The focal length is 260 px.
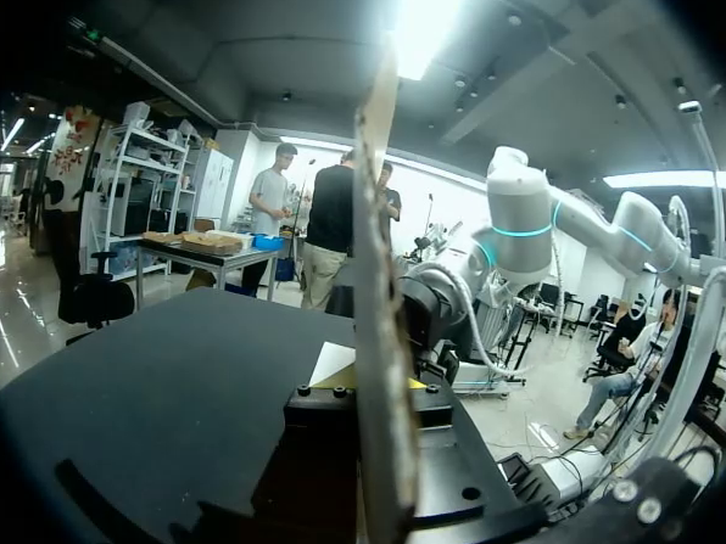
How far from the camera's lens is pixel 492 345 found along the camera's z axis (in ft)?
5.916

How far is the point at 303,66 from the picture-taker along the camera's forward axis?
269.2 centimetres

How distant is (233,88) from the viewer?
300.2 cm

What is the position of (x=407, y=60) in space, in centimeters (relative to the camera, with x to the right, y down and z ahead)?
(37.2, -182.6, 162.3)

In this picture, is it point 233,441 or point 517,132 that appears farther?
point 517,132

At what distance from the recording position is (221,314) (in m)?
0.554

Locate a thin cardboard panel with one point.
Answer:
(380, 278)

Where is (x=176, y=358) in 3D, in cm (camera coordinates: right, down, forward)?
(-31.7, 14.5, 33.2)

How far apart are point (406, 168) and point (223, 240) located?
3485 mm

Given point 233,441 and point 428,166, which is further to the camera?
point 428,166

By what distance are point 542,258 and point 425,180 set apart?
4.163 meters

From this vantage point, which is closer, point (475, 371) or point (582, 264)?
point (475, 371)

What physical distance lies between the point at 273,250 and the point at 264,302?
52.27 inches

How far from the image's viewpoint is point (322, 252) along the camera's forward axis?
65.78 inches

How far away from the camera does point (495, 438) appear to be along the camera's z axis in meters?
1.187

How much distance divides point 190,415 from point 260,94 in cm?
502.7

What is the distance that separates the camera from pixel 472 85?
2449mm

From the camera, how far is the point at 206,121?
321.6 cm
